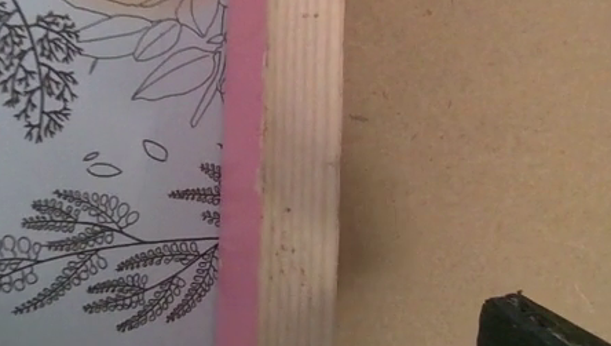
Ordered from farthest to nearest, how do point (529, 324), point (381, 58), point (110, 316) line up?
point (381, 58) → point (110, 316) → point (529, 324)

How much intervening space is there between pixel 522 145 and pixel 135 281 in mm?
96

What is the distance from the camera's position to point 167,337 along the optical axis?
0.113m

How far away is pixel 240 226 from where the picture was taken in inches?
4.29

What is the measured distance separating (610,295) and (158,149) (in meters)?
0.121

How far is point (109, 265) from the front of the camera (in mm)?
107

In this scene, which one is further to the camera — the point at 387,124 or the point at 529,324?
the point at 387,124

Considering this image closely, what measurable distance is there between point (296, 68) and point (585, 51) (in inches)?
3.56

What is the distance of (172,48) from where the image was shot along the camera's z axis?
11.0cm

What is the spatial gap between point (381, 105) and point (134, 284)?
0.209ft

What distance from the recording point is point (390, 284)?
135 mm

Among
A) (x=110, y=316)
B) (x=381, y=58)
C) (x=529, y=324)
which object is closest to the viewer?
(x=529, y=324)

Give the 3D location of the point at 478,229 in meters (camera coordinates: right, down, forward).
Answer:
(0.038, 0.012, 0.145)

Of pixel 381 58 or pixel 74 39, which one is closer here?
pixel 74 39

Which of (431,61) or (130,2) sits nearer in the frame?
(130,2)

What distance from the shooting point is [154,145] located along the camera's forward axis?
11.0 centimetres

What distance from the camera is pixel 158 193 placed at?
111 millimetres

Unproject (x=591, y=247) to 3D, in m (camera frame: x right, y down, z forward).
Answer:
(0.069, 0.018, 0.161)

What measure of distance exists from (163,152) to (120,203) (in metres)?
0.012

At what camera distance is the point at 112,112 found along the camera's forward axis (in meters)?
0.106

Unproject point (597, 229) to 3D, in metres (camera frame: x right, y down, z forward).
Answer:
(0.071, 0.013, 0.162)

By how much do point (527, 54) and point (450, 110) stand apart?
1.06 inches

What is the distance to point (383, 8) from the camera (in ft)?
0.431
